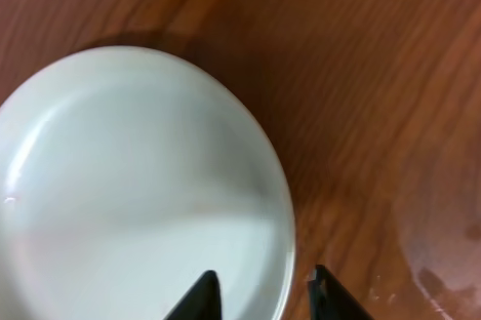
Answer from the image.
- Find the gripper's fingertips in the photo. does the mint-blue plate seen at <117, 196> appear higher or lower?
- higher
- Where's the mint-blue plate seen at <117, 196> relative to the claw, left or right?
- left
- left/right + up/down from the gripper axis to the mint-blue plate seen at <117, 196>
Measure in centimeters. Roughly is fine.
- left: 8 cm and down: 2 cm
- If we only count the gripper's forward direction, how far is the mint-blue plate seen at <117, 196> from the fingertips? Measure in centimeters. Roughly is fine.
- 10 cm
